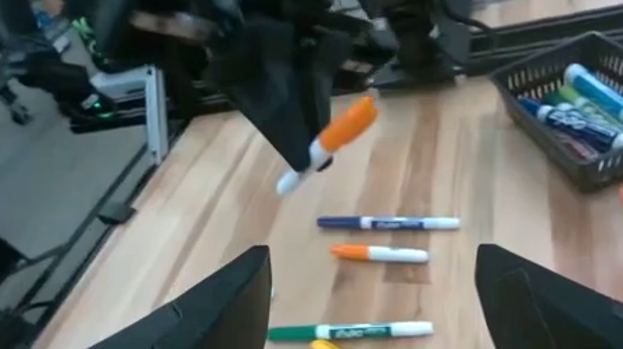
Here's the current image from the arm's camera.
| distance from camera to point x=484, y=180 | 41 cm |
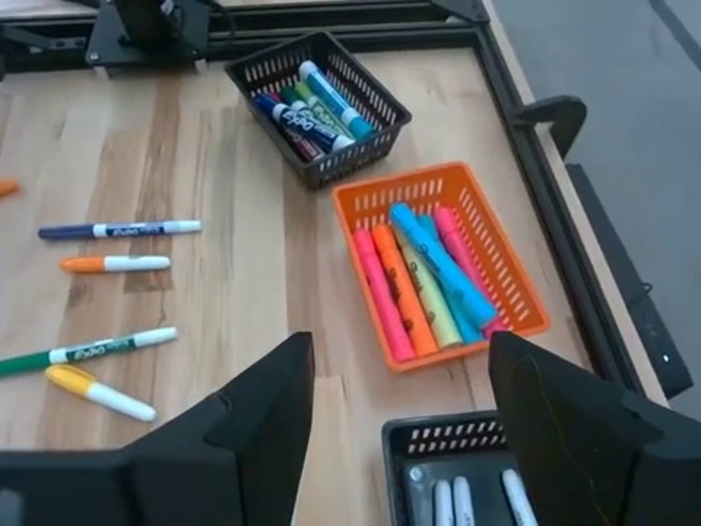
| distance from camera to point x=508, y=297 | 34 cm |
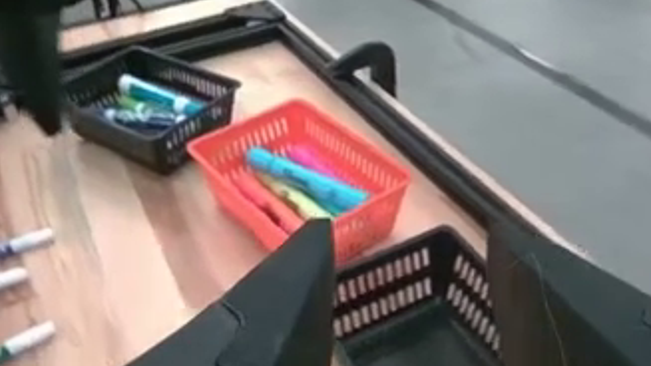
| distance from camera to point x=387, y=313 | 44 cm |
